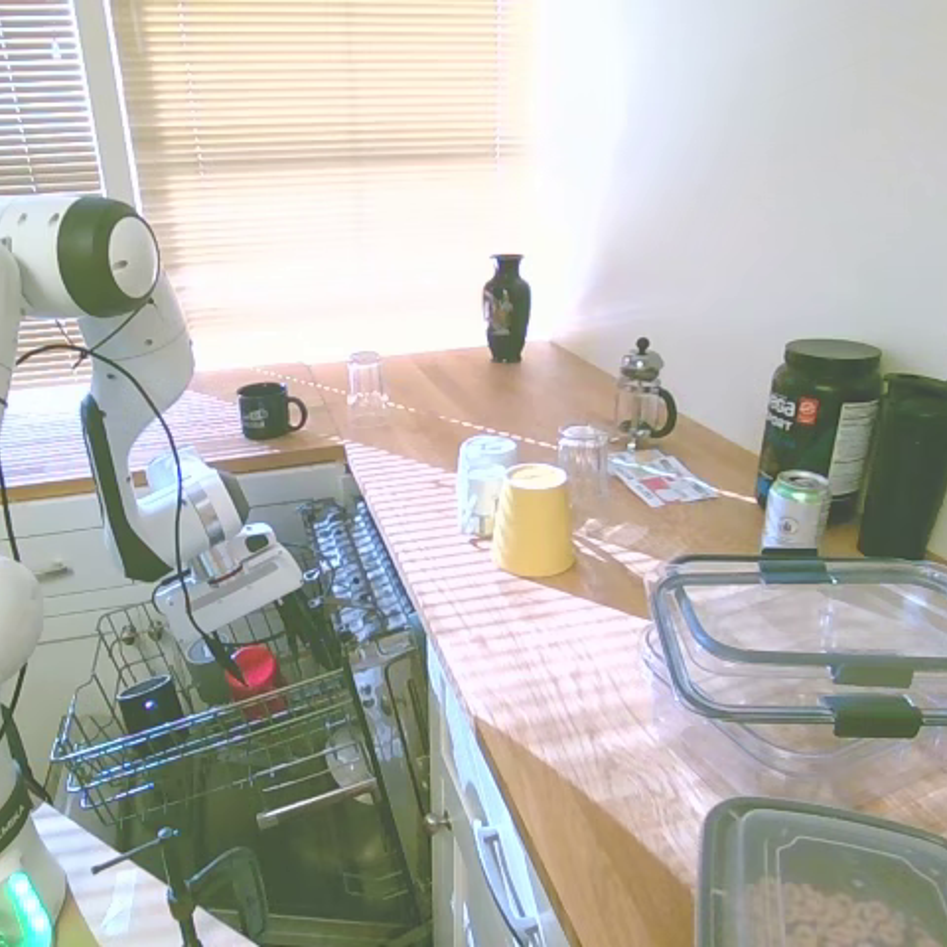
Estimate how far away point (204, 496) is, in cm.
95.7
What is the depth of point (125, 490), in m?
0.889
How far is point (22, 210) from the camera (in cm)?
65.0
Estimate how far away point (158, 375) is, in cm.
82.3
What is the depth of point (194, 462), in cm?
101.7
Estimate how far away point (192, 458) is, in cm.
102.7
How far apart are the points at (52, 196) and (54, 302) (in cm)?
9.0
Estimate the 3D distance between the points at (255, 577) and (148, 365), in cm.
39.7
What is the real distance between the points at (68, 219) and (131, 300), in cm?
8.3
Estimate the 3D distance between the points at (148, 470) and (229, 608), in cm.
22.7
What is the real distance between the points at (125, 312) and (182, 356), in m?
0.084
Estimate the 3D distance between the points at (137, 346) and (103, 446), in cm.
12.9
